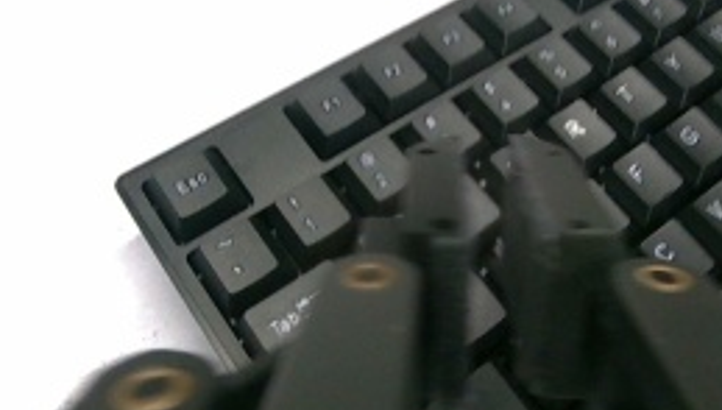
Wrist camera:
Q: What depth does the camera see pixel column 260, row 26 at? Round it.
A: 19 centimeters.
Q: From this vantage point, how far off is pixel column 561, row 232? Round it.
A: 8 centimeters.
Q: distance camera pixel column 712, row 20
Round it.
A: 16 centimeters.
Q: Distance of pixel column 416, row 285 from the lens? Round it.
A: 8 centimeters.
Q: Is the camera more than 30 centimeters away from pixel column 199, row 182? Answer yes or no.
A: No.
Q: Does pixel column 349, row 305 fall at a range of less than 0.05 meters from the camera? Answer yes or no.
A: No.
